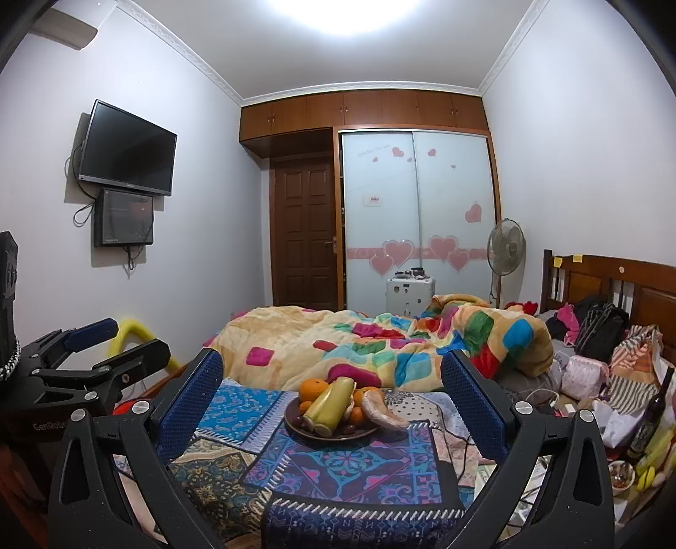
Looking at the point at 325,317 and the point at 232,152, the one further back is the point at 232,152.
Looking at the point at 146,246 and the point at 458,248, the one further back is the point at 458,248.
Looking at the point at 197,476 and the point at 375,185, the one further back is the point at 375,185.
